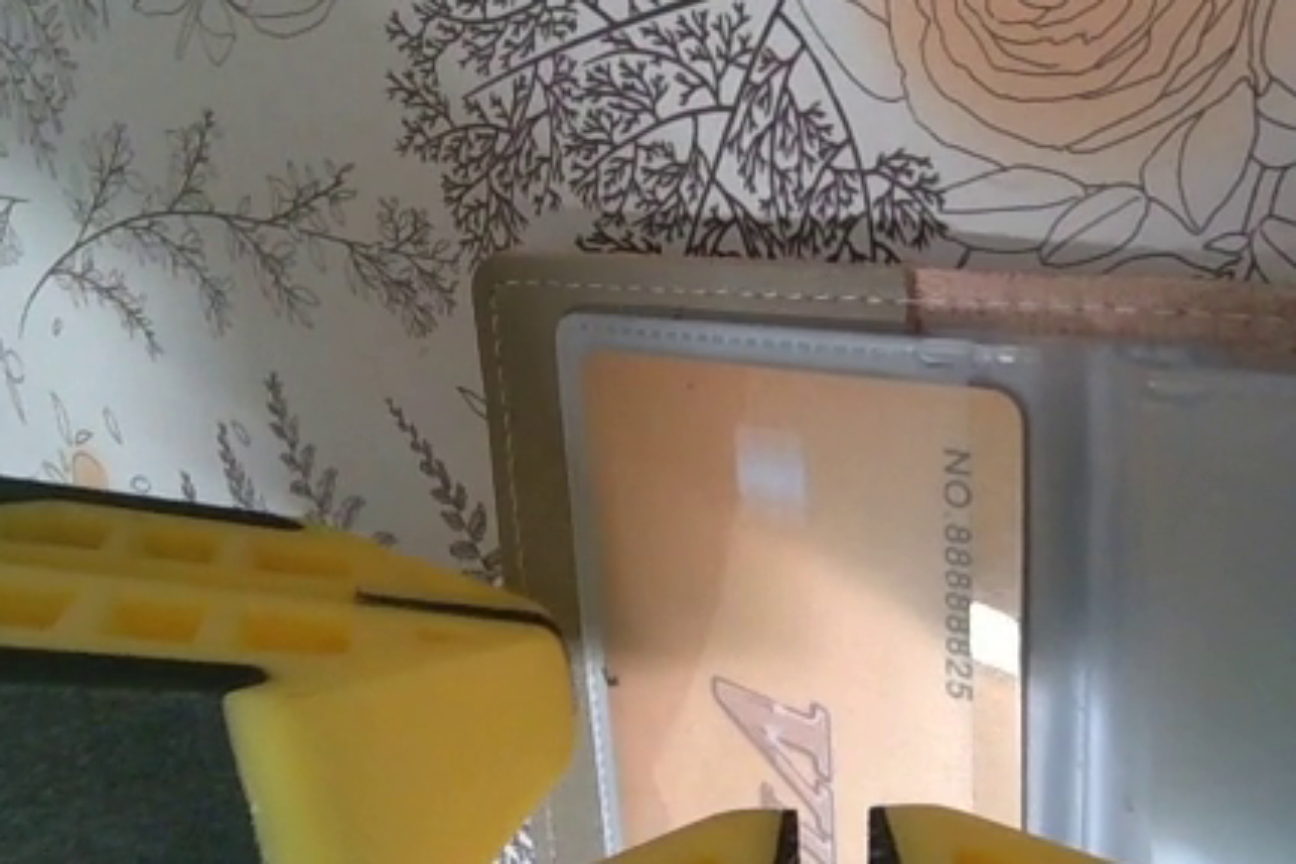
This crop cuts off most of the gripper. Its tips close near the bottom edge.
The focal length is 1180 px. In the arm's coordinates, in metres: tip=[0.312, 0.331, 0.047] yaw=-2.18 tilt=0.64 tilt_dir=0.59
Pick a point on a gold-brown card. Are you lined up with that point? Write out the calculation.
Gold-brown card: pixel (802, 590)
Going straight down, the gripper lands at: (1005, 708)
Error right in the image ≈ -0.024 m
Error up in the image ≈ 0.008 m
Image right, in the arm's axes = (cos(yaw), sin(yaw)) = (cos(-2.18), sin(-2.18)) = (-0.572, -0.820)
Image up, in the arm's axes = (-sin(yaw), cos(yaw)) = (0.820, -0.572)
Move = error right * image right + error up * image up = -0.024 * (-0.572, -0.820) + 0.008 * (0.820, -0.572) = (0.020, 0.015) m
New position = tip + move = (0.312, 0.331) + (0.020, 0.015) = (0.332, 0.346) m
Length of the move = sqrt(0.020^2 + 0.015^2) = 0.025 m
Lined up (within 0.02 m)? 0.025 >= 0.02, so no
